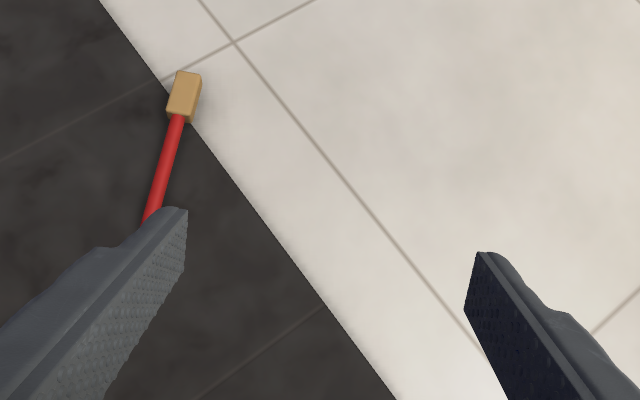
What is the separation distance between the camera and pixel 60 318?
118mm

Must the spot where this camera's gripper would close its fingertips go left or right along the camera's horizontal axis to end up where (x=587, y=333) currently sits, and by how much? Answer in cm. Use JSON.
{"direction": "right", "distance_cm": 6.7}

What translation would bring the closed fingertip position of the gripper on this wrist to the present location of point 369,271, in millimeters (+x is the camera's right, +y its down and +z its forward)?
(38, 38, 268)

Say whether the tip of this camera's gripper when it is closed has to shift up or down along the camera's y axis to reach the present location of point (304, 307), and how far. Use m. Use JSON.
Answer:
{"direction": "down", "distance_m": 0.063}

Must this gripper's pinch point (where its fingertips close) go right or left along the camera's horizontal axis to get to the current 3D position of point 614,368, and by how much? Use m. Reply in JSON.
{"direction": "right", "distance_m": 0.066}

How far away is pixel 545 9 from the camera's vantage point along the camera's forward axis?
0.60 m

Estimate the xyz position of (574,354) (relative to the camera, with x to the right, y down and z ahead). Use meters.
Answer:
(0.061, 0.037, 0.137)

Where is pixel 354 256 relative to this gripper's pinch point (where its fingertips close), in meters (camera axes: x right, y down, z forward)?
(0.026, 0.025, 0.271)

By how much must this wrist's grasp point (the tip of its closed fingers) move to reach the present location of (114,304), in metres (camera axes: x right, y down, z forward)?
(-0.051, 0.002, -0.074)

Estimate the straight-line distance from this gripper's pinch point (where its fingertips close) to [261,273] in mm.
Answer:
256

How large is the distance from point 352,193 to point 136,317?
35.6 cm

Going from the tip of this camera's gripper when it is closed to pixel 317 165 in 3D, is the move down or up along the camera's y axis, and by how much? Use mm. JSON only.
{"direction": "up", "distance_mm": 53}

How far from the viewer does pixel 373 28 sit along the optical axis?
566mm

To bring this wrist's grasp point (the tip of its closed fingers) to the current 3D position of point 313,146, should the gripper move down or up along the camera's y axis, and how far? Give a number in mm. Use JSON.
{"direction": "up", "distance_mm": 70}

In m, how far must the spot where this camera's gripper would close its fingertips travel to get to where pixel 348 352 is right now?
0.25

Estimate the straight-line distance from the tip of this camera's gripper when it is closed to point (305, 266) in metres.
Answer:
0.27

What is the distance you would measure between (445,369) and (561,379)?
34.0cm

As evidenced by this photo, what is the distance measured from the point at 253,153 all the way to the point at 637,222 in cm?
35.4

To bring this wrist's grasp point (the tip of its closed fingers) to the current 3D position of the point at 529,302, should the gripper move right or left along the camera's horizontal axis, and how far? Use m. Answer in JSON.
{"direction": "right", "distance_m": 0.057}

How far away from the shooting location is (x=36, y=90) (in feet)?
1.61
